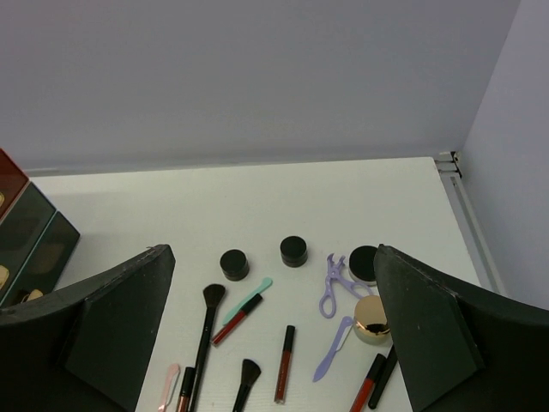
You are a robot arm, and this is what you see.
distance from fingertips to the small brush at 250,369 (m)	0.386
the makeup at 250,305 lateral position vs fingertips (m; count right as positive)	-0.034
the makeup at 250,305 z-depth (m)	0.534
